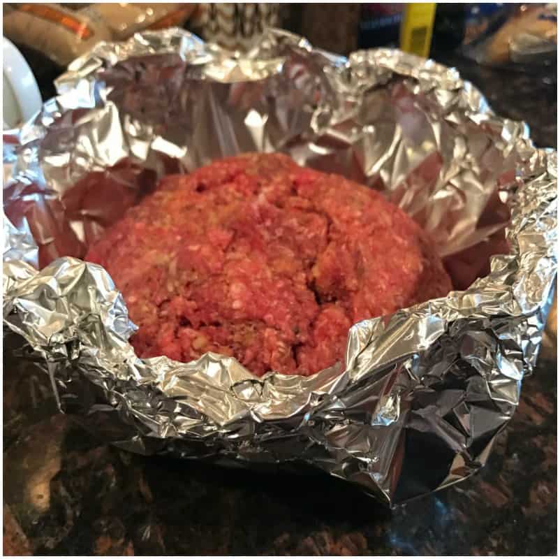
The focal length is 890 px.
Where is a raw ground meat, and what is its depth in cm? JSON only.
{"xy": [264, 263], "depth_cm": 40.3}
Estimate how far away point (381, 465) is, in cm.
35.3
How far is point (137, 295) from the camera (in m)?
0.394
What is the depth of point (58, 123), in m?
0.452
